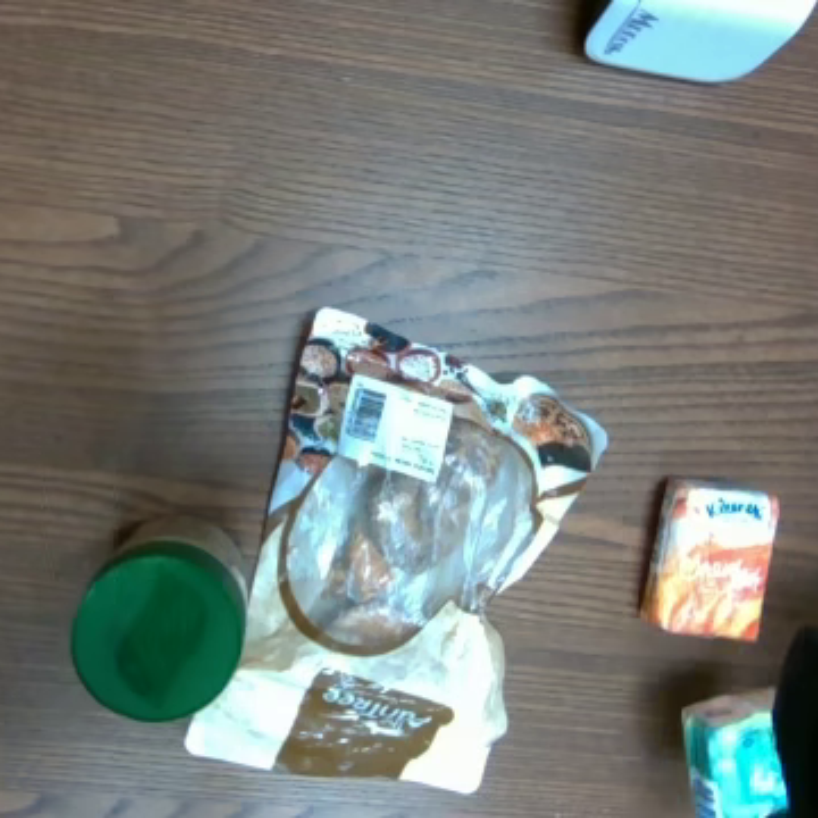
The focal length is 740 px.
In the camera's view, which direction should the gripper travel to reach the pale green packet located at 723,775, left or right?
Answer:
Right.
Holding the gripper still, which way must the pale green packet located at 723,775 be shifted, left or right as the camera sees it, to end up at the gripper?
Answer:
Left.
